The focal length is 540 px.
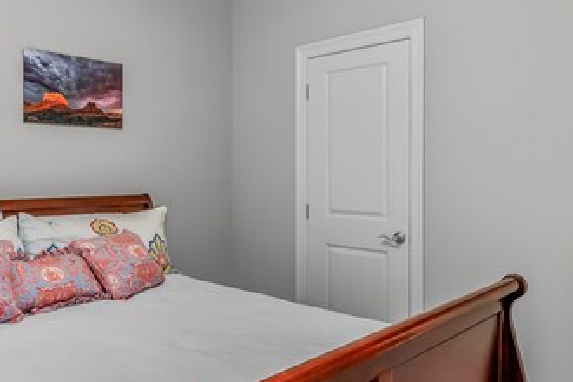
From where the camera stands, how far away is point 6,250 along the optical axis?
2135 millimetres

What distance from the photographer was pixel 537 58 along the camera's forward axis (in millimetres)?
2655

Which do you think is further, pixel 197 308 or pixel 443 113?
pixel 443 113

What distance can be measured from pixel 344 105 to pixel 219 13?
128 centimetres

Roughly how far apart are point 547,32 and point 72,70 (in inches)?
97.8

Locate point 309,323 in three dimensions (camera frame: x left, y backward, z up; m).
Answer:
(-0.08, -2.08, -0.50)

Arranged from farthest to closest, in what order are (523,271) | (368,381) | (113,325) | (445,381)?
(523,271)
(113,325)
(445,381)
(368,381)

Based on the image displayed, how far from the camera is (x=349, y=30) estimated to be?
3336 mm

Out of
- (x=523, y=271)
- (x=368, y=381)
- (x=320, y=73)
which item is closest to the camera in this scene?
(x=368, y=381)

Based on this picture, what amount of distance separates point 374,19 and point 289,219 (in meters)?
1.39

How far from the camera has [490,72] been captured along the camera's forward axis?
281cm

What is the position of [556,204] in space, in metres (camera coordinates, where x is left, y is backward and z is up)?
(-1.23, -2.62, -0.05)

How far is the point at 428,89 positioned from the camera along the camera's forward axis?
3032 millimetres

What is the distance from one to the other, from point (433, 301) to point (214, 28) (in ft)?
7.77

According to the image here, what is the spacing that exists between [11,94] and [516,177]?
2.62m

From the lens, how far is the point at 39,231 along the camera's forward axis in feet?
7.96

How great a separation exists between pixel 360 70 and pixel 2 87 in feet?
6.70

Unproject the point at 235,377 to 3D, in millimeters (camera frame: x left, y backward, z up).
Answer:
(147, -1516, -516)

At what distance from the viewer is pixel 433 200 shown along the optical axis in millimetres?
3029

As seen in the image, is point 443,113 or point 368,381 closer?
point 368,381

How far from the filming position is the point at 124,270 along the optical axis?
2.39 metres

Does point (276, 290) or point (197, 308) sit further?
point (276, 290)

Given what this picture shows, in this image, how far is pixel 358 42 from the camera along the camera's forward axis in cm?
329
